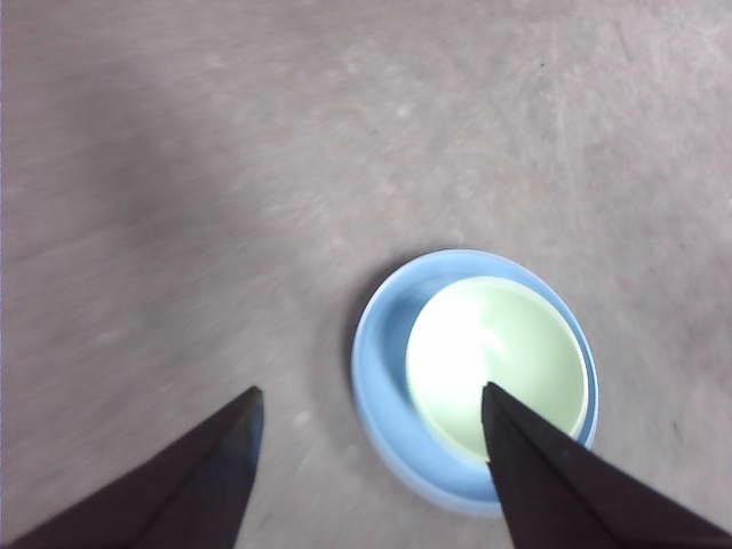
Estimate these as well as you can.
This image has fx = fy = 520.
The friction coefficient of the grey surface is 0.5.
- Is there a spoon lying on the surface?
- No, there is no spoon in view.
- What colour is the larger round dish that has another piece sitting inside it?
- The larger round dish is blue.
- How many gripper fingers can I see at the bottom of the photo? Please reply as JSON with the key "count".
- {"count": 2}
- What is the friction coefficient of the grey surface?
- The grey surface's friction coefficient is 0.5.
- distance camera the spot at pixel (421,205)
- 48 cm
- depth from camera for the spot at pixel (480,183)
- 50 cm
